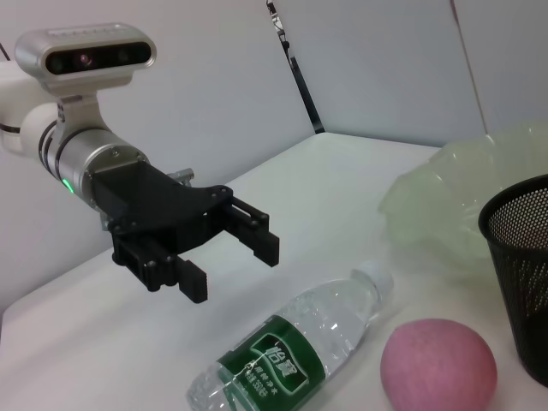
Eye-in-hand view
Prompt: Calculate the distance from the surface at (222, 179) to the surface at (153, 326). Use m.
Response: The distance is about 0.405 meters.

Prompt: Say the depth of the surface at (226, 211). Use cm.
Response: The depth is 36.7 centimeters.

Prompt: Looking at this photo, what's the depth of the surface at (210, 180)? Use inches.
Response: Approximately 36.1 inches.

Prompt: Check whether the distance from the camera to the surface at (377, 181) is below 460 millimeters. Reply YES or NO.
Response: NO.

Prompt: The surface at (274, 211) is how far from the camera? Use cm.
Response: That's 71.4 centimeters.

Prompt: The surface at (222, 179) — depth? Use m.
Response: Roughly 0.924 meters from the viewpoint.

